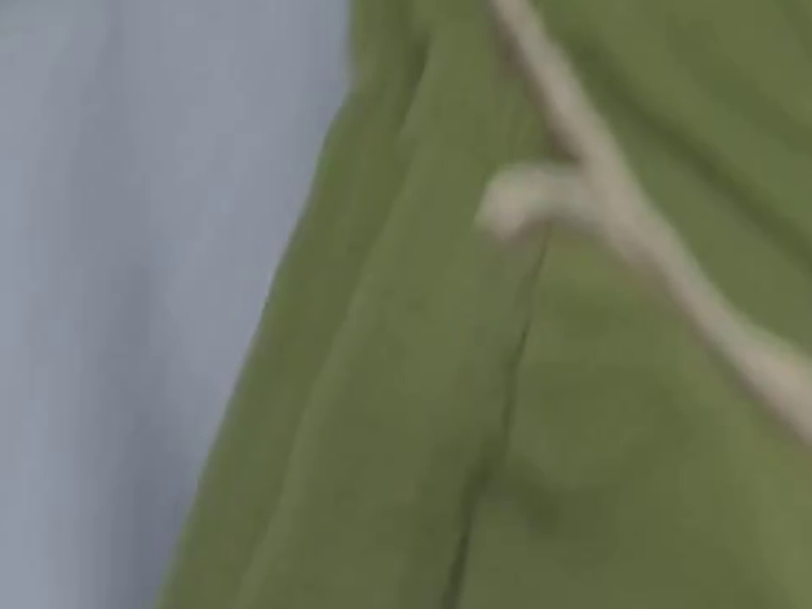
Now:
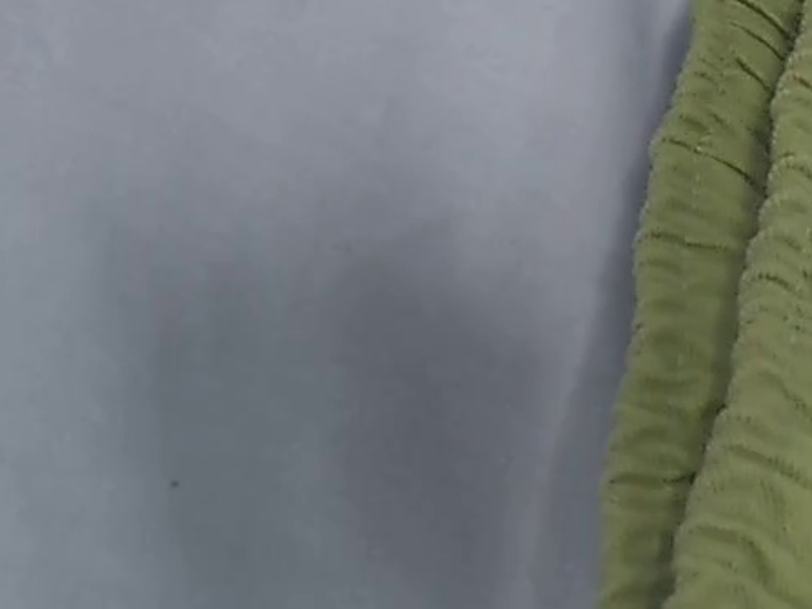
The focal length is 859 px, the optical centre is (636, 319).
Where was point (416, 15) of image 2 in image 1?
out of view
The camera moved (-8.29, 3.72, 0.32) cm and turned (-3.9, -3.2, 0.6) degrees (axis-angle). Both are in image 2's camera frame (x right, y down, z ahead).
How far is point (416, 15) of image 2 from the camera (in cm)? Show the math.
Same point in image 1: out of view, so can't triangulate
Depth by eye ~ 11.5 cm
